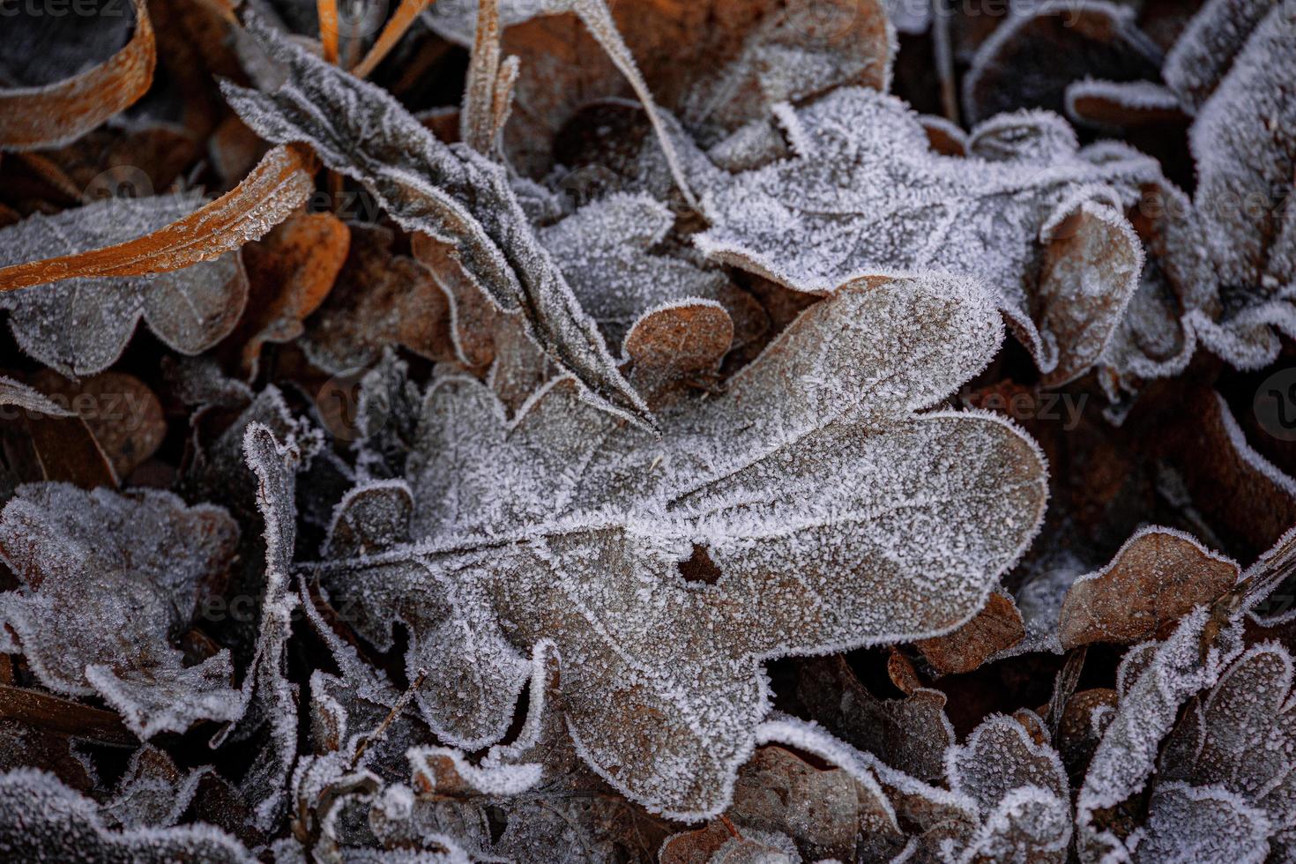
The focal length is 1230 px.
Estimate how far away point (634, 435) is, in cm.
17.9
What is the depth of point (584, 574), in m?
0.172
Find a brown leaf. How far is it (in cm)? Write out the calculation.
Location: (1143, 588)
Endpoints: (1058, 629), (1220, 554)
Apparent size = √((1220 − 1058)² + (629 − 554)²) = 179 px
Real size ≈ 2.4 cm
Distance from the camera = focal length × real size ÷ apparent size = 1230 × 2.4 ÷ 179 = 16.5 cm
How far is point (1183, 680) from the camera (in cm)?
16.2
